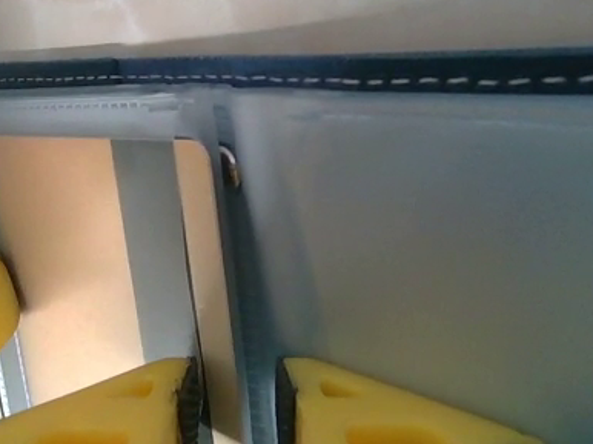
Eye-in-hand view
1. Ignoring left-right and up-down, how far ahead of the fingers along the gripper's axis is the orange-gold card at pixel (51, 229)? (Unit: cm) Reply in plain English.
2.8 cm more.
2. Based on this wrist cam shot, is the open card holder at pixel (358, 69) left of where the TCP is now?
nope
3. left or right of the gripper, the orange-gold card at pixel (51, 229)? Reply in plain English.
That's left.
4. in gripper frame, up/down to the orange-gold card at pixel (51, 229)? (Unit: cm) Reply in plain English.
Nudge it 1.1 cm up.
